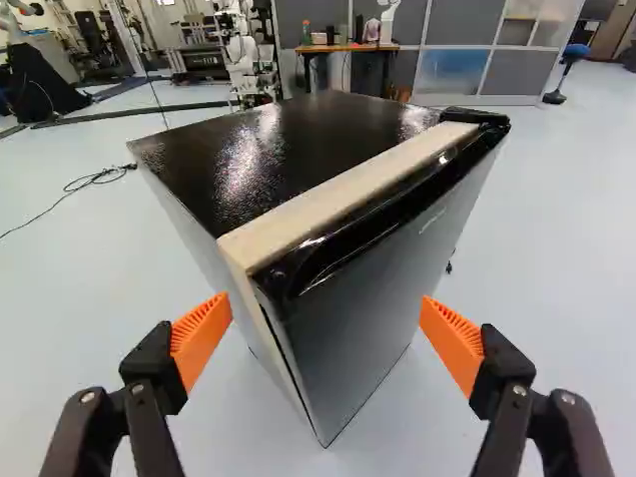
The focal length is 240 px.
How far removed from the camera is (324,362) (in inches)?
11.83

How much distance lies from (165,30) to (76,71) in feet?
6.820

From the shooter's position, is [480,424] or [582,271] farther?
[582,271]

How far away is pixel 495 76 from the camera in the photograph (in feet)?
9.982

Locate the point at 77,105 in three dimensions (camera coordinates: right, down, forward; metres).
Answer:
(-3.994, -2.204, 4.084)

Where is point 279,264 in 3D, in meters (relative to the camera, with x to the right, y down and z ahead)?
(-0.030, 0.021, 0.189)

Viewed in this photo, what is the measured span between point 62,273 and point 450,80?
4229mm

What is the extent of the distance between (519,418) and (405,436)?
0.811 metres

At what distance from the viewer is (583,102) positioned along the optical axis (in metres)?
3.366

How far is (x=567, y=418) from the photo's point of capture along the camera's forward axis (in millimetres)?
84

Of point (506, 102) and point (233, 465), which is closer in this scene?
point (233, 465)

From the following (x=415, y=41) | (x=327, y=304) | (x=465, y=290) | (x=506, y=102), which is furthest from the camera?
(x=506, y=102)

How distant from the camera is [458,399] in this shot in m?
0.743

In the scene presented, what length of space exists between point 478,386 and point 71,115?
572.9 cm

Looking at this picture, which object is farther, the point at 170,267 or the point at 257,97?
the point at 257,97

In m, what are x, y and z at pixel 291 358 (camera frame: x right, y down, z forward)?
(-0.027, 0.124, 0.243)

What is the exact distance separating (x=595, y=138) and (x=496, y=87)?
1.353 metres

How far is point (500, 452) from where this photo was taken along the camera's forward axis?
0.247ft

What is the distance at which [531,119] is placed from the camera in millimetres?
2809

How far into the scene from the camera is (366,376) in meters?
0.542

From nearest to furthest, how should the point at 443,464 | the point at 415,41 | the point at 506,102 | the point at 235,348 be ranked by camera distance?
the point at 443,464
the point at 235,348
the point at 415,41
the point at 506,102

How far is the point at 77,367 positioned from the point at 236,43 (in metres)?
2.699

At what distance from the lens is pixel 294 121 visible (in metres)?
0.441
